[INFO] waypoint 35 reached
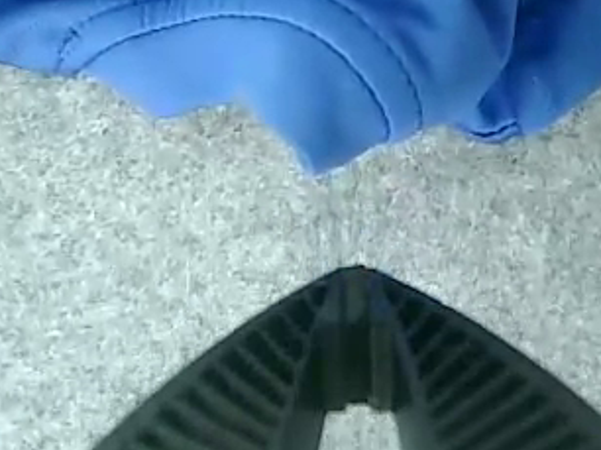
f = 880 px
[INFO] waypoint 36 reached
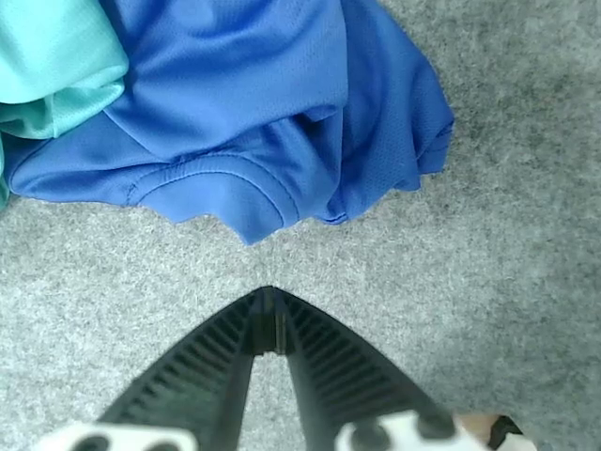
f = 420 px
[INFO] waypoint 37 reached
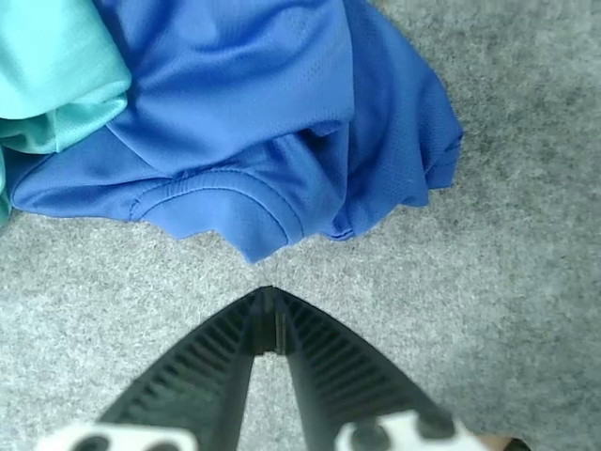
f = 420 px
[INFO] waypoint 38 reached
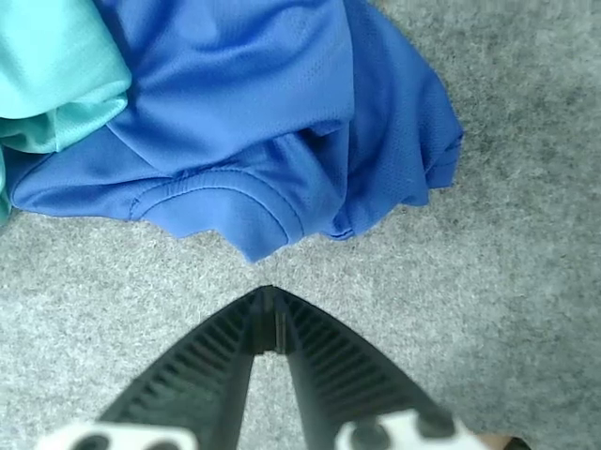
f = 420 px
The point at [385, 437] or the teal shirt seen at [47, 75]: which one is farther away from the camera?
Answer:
the teal shirt seen at [47, 75]
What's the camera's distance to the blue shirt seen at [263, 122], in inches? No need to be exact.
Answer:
6 in
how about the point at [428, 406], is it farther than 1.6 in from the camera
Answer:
yes
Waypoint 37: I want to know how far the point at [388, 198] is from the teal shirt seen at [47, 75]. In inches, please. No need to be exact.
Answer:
5 in
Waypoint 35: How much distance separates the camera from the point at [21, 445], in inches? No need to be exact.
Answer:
10 in
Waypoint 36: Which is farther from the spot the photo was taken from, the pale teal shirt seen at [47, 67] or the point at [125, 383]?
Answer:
the point at [125, 383]
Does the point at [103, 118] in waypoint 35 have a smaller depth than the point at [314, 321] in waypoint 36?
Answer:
no
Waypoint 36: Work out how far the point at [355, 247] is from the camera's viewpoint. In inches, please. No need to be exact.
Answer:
8 in
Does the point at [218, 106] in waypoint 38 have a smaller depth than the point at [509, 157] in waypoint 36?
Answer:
yes
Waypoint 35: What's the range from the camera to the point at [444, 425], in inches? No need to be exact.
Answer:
4 in
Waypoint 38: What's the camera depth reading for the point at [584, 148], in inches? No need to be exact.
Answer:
7 in
